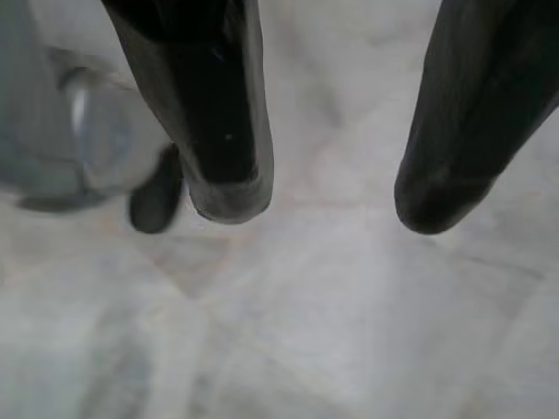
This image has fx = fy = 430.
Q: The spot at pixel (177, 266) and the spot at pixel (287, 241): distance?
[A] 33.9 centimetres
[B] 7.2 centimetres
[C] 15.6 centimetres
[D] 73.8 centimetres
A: C
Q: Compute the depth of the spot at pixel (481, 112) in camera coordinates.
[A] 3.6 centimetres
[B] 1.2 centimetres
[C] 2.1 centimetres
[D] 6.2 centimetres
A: D
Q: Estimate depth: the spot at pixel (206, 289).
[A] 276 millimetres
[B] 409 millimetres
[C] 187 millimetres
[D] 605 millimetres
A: D
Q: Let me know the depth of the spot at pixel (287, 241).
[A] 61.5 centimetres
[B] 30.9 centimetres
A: A
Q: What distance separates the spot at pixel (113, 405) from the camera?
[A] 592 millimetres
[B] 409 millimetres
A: A
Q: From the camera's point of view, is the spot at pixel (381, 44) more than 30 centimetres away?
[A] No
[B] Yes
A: B
